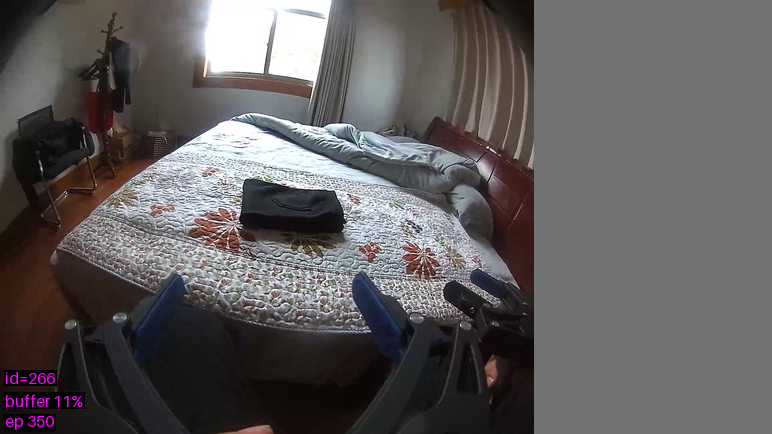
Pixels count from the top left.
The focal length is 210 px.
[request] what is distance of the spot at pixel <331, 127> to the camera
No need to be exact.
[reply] 1.55 m
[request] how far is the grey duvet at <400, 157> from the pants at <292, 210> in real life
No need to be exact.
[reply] 0.93 m
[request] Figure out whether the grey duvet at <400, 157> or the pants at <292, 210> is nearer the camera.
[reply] The pants
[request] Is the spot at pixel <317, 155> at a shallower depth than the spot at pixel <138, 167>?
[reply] Yes
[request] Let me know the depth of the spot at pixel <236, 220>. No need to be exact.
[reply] 0.55 m
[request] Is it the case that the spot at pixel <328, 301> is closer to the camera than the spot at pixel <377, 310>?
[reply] No
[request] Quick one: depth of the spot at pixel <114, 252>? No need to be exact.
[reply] 0.37 m
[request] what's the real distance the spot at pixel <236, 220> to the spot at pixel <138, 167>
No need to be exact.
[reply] 1.90 m
